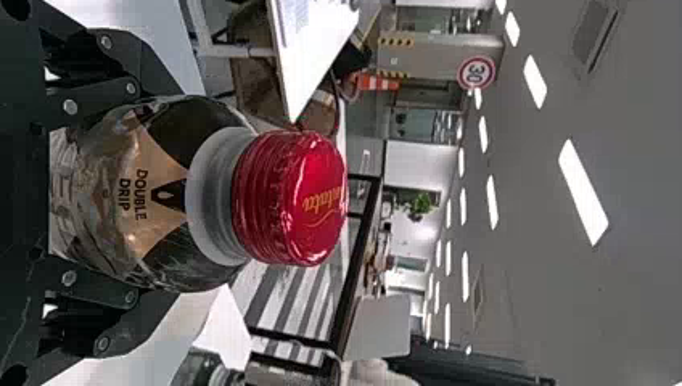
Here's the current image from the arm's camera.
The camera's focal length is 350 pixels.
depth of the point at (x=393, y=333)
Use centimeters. 128.8 centimeters
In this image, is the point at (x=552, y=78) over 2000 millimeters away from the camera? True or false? True
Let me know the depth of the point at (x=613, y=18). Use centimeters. 308.1 centimeters
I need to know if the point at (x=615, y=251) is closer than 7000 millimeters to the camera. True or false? True
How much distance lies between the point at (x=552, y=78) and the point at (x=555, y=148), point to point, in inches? 40.7 inches
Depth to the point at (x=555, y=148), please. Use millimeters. 4072 millimeters
